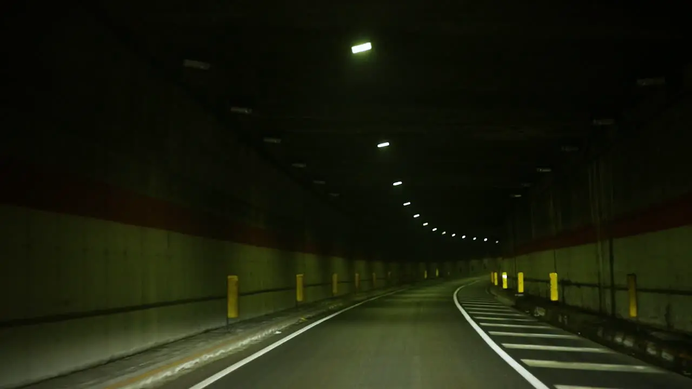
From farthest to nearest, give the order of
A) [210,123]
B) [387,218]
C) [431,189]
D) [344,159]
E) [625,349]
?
1. [387,218]
2. [431,189]
3. [344,159]
4. [210,123]
5. [625,349]

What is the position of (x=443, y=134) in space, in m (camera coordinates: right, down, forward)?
(3.27, -2.01, 24.20)

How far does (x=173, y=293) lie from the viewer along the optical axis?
57.4 ft

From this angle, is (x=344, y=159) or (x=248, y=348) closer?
(x=248, y=348)

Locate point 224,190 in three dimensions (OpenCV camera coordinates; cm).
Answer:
(-387, -13, 2281)

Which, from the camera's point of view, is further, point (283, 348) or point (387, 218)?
point (387, 218)

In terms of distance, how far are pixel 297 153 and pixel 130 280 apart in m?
14.7

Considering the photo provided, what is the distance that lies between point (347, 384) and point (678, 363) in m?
6.34

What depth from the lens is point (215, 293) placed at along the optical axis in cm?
2147

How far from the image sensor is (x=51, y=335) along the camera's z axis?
1131 centimetres

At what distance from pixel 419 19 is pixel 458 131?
10440 millimetres

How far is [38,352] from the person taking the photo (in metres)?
10.9

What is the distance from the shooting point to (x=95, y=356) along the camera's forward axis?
42.2 feet

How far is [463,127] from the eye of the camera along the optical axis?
22953 mm

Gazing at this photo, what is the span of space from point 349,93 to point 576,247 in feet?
51.6

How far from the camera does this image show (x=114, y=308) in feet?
45.3

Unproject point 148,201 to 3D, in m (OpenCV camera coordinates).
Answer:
(-4.39, 0.16, 15.95)

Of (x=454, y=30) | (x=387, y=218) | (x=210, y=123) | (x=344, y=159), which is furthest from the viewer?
(x=387, y=218)

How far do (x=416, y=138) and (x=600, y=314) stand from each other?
895cm

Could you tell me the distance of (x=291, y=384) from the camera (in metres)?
11.6

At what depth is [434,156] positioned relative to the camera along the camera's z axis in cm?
2959

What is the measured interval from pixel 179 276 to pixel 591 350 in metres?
10.1

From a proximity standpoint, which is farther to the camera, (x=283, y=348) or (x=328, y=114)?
(x=328, y=114)
